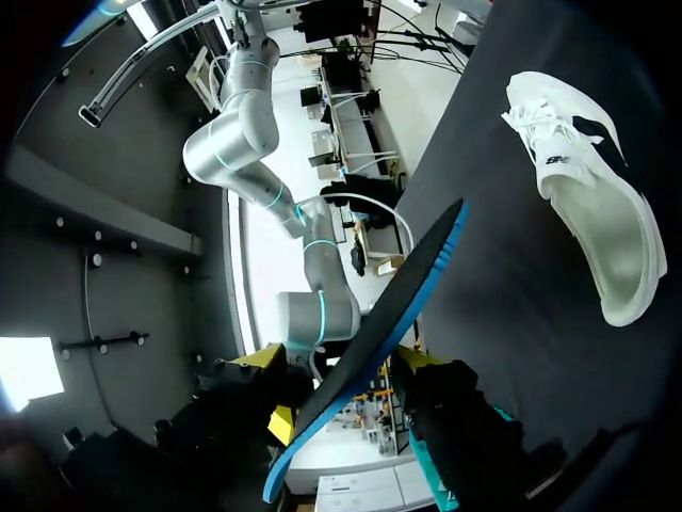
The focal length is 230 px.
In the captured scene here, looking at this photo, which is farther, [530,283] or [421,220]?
[421,220]

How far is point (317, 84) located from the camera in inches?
143.38

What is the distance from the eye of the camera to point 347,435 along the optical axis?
114.19 inches

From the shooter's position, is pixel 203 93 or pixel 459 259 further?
pixel 203 93

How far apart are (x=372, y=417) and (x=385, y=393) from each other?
914 mm

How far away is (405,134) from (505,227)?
99.63 inches

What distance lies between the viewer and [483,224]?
379 mm

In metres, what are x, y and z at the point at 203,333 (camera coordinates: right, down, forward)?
(-2.002, 1.055, 2.759)

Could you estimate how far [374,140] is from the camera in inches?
140.46

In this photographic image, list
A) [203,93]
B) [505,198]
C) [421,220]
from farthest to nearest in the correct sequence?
[203,93] > [421,220] > [505,198]

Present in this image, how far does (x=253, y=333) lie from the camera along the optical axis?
316.3cm

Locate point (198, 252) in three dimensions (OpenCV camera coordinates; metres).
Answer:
(-1.974, -0.130, 2.728)

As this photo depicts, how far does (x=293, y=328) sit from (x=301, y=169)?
356.9cm

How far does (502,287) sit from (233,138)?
1.813 feet

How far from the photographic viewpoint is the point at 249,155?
13.38 inches

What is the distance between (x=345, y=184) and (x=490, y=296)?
2050 mm

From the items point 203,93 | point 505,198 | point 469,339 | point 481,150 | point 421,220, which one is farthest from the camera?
point 203,93

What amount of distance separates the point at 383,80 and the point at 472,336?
10.889ft

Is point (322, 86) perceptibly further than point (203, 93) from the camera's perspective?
Yes

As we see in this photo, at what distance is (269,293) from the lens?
126.92 inches

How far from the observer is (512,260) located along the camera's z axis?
0.308 meters

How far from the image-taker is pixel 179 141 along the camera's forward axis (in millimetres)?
2589

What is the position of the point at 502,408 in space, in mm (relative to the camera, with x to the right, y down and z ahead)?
(358, 321, 315)
